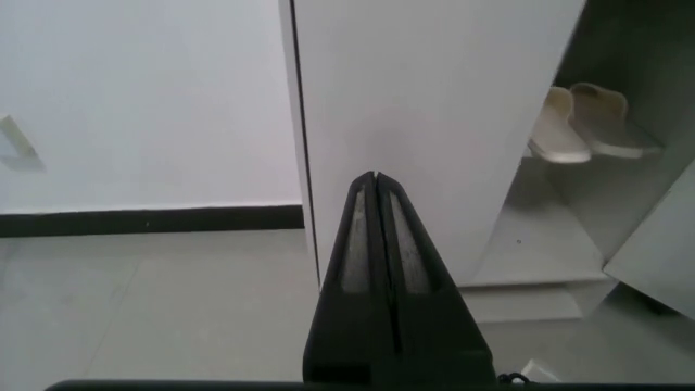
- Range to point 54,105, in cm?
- 63.1 cm
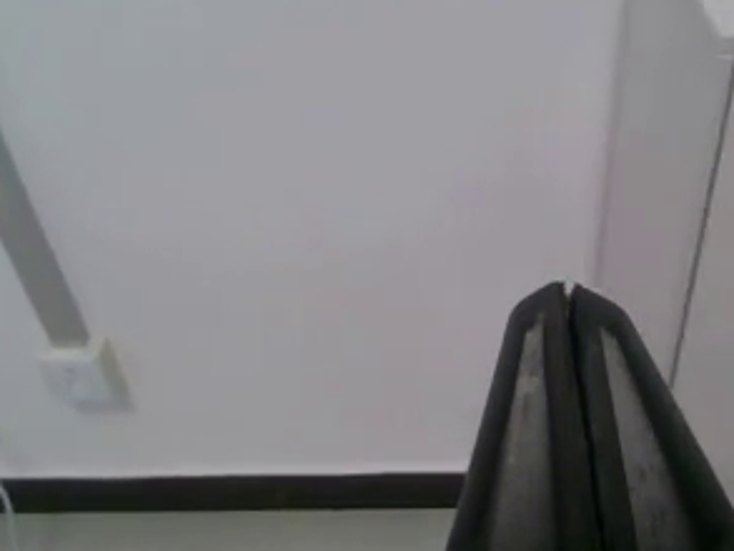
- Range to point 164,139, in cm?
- 80.1 cm
